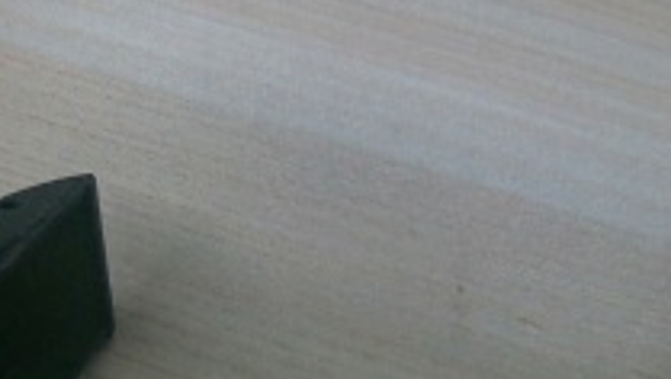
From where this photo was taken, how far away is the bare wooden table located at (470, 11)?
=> around 12.1 cm
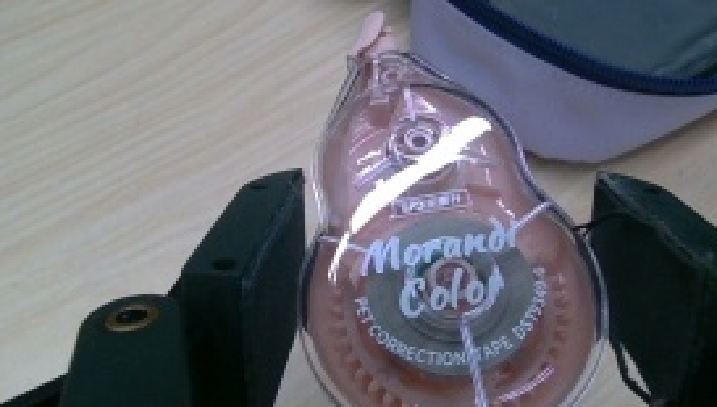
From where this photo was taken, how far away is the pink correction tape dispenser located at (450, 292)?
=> around 8.7 cm
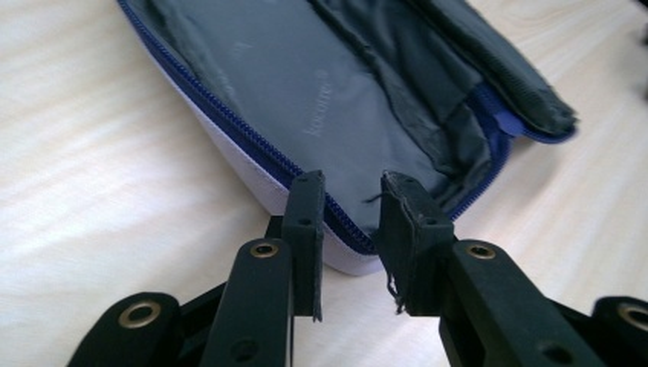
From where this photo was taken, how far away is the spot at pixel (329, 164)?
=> around 16.5 cm
